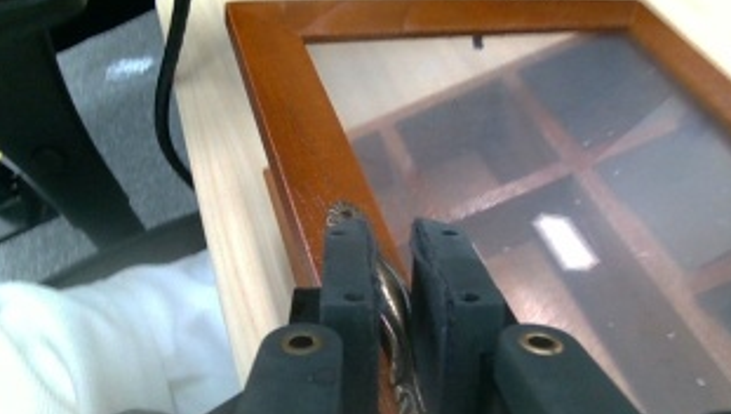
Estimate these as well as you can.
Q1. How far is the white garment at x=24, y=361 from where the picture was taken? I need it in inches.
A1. 11.3

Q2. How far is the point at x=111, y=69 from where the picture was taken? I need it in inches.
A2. 65.9

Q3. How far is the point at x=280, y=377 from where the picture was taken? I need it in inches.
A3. 2.5

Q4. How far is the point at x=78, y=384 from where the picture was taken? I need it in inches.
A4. 11.3

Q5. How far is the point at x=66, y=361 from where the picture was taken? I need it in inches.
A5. 11.7

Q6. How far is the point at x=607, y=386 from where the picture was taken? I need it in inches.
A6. 2.5

